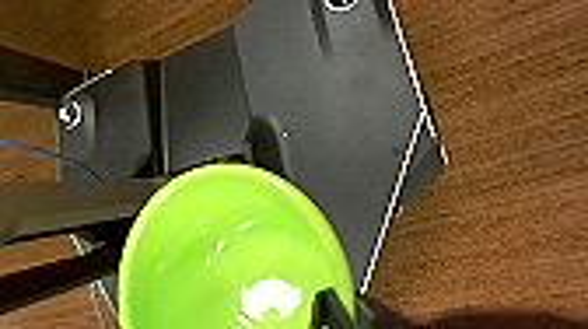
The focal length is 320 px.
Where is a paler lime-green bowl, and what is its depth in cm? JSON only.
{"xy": [232, 253], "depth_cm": 17.7}
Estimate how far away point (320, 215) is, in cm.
14.3
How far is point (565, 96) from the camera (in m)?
0.58
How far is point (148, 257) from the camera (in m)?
0.16
